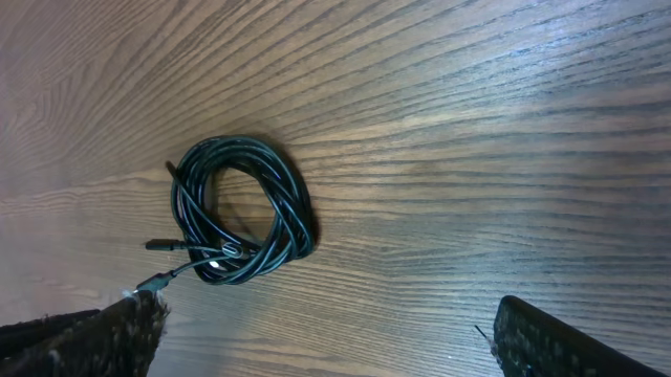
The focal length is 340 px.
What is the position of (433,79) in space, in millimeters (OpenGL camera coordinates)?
(49, 52, -164)

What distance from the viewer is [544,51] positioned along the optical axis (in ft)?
0.449

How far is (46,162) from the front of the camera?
49.7cm

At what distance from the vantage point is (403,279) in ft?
0.664

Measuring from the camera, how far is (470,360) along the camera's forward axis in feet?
0.628

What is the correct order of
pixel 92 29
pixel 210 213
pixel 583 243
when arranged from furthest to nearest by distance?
pixel 92 29, pixel 210 213, pixel 583 243

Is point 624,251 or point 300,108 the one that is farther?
point 300,108

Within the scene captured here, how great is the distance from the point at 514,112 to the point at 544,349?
106 millimetres

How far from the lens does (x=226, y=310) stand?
0.322 metres

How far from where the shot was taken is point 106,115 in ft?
1.168

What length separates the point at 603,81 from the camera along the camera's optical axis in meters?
0.129

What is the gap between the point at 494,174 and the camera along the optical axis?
0.523 feet

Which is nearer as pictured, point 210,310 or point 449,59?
point 449,59

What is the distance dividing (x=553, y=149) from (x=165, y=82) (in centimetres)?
28.2

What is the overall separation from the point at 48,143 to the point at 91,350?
0.544 metres

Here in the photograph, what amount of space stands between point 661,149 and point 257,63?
0.682 feet

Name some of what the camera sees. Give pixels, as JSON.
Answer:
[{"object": "cables", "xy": [241, 214]}]

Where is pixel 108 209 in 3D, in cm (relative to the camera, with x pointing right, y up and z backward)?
(-27.6, -2.8, -41.5)
